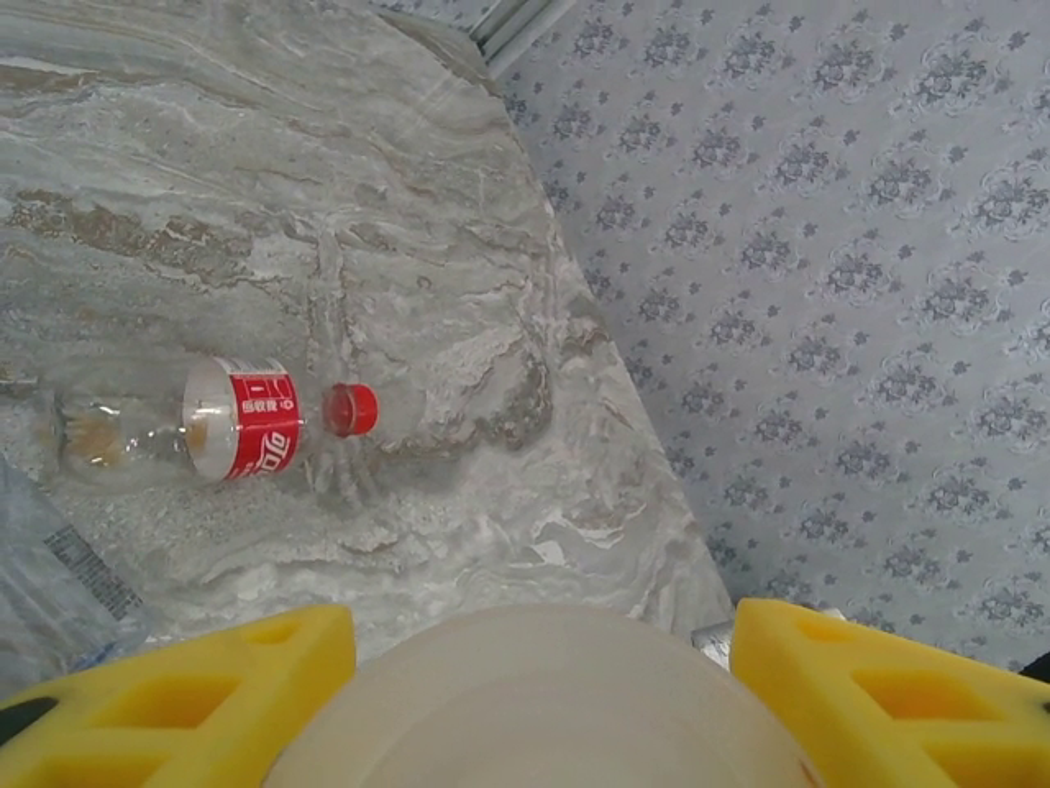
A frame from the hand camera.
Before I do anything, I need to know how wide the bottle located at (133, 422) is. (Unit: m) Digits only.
0.064
